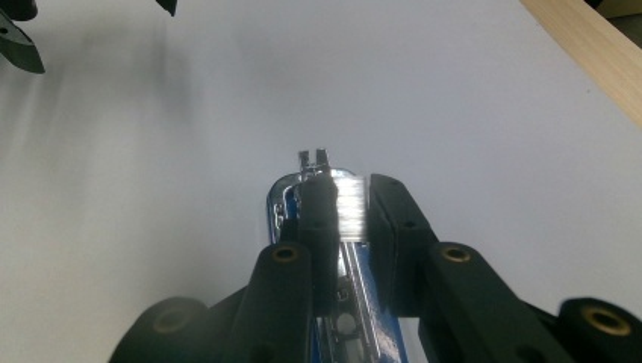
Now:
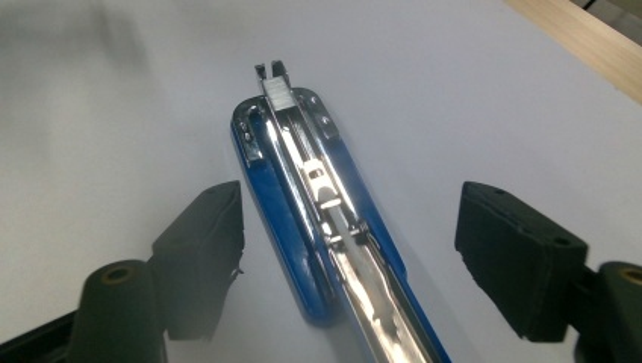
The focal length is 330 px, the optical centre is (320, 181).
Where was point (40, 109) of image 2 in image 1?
[93, 151]
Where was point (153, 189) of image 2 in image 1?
[181, 259]
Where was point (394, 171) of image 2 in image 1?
hidden
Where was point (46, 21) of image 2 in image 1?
[114, 55]
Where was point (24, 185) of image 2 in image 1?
[67, 233]
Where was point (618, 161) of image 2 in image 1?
out of view
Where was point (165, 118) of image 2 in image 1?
[204, 177]
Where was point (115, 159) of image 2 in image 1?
[151, 217]
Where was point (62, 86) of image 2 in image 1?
[116, 128]
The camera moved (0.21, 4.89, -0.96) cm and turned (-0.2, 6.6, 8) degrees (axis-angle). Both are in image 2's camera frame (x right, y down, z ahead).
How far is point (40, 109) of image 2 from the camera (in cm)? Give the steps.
Same point in image 1: (93, 151)
Lens distortion: small
Without the rotation = (93, 151) rotated by (0.2, -6.6, -8) degrees = (30, 185)
Disparity in y = 185 - 109 = 76 px
Pixels from centre = 185 - 181 = 4 px
Depth = (focal length × move down - pixels from centre × move ahead) / disparity = (330 × 4.89 - 4 × (-0.96)) / 76 = (1613.7 - (-3.84)) / 76 = 1617.54 / 76 = 21.3 cm
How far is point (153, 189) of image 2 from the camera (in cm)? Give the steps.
Same point in image 1: (181, 259)
Lens distortion: small
Without the rotation = (181, 259) rotated by (0.2, -6.6, -8) degrees = (147, 284)
Disparity in y = 284 - 189 = 95 px
Pixels from centre = 284 - 181 = 103 px
Depth = (focal length × move down - pixels from centre × move ahead) / disparity = (330 × 4.89 - 103 × (-0.96)) / 95 = (1613.7 - (-98.88)) / 95 = 1712.58 / 95 = 18.0 cm
